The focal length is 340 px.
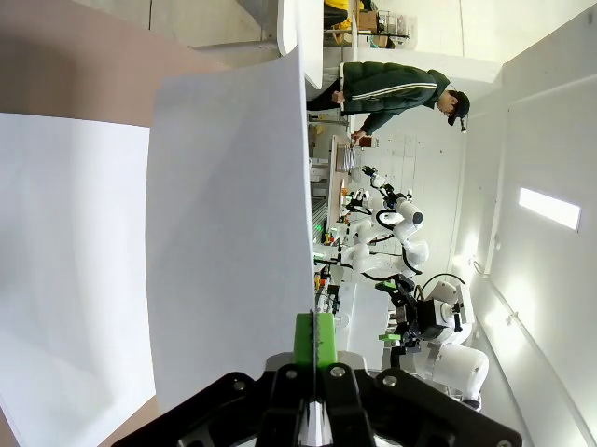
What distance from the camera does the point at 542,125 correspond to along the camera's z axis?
2135mm

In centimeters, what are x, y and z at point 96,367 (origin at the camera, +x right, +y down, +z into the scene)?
(-18.9, 11.9, 25.3)

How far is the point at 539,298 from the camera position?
213.0 cm

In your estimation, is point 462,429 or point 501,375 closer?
point 462,429

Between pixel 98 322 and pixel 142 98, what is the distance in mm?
218

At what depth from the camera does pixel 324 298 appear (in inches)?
99.63

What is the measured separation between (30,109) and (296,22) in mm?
834

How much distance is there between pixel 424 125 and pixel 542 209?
2746 mm

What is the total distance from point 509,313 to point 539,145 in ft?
4.936

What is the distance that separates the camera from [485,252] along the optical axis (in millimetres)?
3469

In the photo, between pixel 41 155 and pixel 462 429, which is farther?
pixel 41 155

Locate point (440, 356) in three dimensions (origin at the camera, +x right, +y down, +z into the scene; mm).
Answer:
(299, 255, 656)

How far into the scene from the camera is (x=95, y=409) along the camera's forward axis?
9.66 inches

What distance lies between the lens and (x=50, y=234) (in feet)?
0.661

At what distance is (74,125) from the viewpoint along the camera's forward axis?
20.9 cm

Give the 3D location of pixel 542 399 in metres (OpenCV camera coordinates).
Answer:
(1.708, 1.145, 1.765)

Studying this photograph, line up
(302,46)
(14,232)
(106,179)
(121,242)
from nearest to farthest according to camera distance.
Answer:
(14,232)
(106,179)
(121,242)
(302,46)

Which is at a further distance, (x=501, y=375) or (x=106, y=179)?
(x=501, y=375)

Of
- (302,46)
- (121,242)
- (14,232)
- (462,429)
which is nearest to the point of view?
(462,429)

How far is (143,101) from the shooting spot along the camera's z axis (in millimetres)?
289

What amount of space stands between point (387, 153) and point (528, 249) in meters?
2.736

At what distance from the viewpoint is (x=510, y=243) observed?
2.783 metres

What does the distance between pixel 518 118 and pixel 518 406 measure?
2.568m
